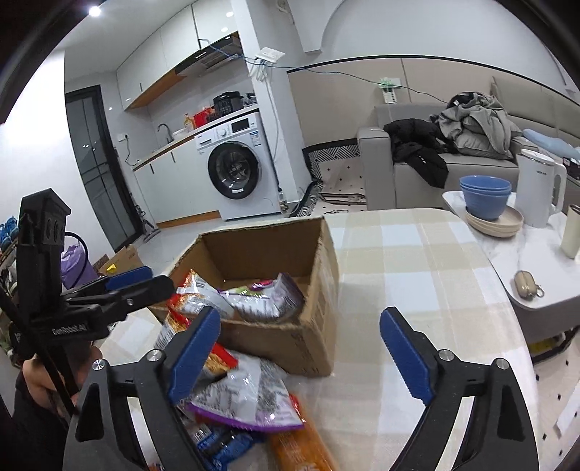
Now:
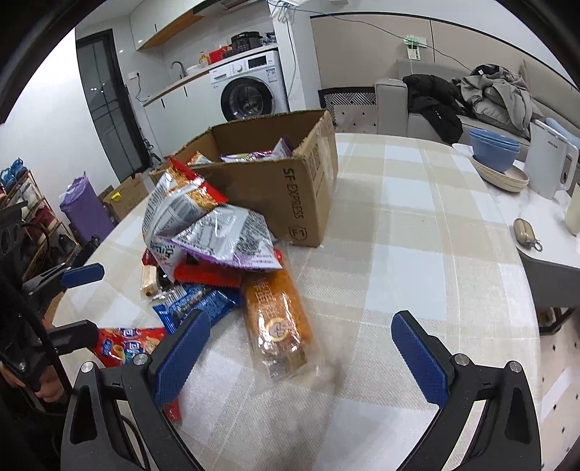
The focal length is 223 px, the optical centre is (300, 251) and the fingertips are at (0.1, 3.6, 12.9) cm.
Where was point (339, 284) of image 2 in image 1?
[353, 412]
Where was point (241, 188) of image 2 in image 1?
[249, 339]
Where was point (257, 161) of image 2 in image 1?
[264, 322]
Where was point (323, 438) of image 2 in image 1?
out of view
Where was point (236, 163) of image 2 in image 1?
[243, 325]
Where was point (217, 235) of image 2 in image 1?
[236, 401]
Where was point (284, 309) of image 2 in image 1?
[309, 455]
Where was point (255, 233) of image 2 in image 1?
[269, 386]
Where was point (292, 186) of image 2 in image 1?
[301, 345]
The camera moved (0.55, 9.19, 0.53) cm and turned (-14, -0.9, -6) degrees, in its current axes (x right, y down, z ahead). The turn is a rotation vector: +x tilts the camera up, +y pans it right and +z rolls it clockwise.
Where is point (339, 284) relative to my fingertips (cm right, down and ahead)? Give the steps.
Same point in image 1: (353, 412)
Lens distortion: too large to triangulate
Depth by eye ≈ 21.1 cm
Right of the camera = (x − centre x) × depth ÷ focal length = (339 − 300) × 21.1 ÷ 223 = 3.7 cm
Down from the camera = (y − centre y) × depth ÷ focal length = (284 − 251) × 21.1 ÷ 223 = 3.1 cm
From the fingertips = (right, down, depth) − fingertips = (3.7, 3.1, 21.1) − (0.1, 3.6, 12.9) = (3.6, -0.5, 8.2) cm
Would the fingertips close on that exact spot? no
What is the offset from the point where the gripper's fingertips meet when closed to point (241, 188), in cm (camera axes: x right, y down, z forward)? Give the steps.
Same point in image 1: (249, 339)
Lens distortion: too large to triangulate
Depth by eye ≈ 20.9 cm
Right of the camera ≈ -5.8 cm
Down from the camera ≈ -6.1 cm
From the fingertips = (right, down, depth) − fingertips = (-5.8, -6.1, 20.9) − (0.1, 3.6, 12.9) = (-5.9, -9.7, 8.0) cm
Would the fingertips close on that exact spot? no
